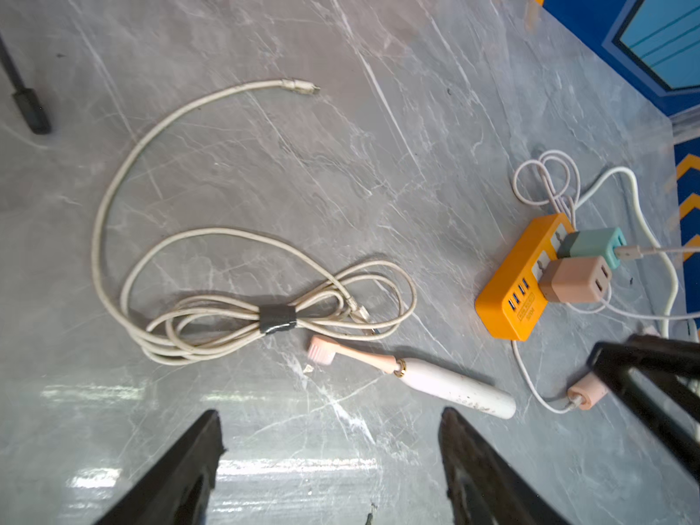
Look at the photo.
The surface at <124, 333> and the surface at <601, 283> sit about 39.4 cm from each other.
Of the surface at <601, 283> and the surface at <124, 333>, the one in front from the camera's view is the surface at <124, 333>.
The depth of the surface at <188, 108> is 20.3 cm.
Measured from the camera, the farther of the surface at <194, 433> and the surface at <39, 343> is the surface at <39, 343>.
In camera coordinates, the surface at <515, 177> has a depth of 36.7 cm.
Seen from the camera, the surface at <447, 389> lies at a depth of 26.2 cm.
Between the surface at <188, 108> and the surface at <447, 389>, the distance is 29.4 cm.
